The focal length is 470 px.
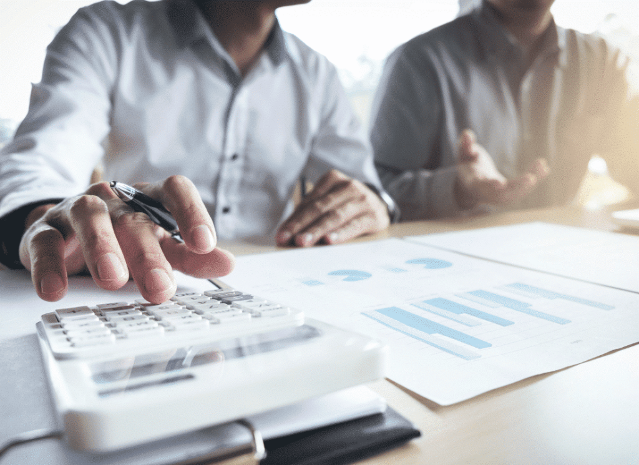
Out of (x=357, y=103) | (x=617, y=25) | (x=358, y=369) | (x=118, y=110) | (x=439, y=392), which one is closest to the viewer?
(x=358, y=369)

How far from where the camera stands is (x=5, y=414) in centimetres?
21

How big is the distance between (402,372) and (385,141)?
1.35 meters

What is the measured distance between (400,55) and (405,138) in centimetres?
28

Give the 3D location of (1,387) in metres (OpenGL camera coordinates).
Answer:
(-0.16, -0.08, -0.24)

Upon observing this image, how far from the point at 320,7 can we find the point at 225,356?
1430 millimetres

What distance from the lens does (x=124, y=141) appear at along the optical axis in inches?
38.2

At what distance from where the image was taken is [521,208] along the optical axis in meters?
1.82

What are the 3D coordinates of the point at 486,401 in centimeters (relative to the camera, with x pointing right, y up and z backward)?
(9, -9, -25)

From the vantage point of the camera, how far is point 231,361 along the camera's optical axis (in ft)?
0.69

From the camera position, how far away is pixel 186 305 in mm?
311

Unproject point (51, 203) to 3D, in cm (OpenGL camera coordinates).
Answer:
(-32, 3, -56)

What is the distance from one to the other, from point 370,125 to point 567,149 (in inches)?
31.3

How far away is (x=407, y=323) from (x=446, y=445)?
0.48 feet

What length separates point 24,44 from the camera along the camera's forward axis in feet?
3.44

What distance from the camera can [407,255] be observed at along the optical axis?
0.60 m

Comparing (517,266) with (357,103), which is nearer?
(517,266)

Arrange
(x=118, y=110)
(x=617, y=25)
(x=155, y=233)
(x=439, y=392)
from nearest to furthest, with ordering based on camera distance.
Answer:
(x=439, y=392) → (x=155, y=233) → (x=118, y=110) → (x=617, y=25)

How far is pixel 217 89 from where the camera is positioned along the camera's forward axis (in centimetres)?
100

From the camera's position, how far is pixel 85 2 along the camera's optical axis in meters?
1.12

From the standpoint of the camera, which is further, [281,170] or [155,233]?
[281,170]

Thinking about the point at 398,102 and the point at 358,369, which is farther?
the point at 398,102

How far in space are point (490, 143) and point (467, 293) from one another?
4.58ft
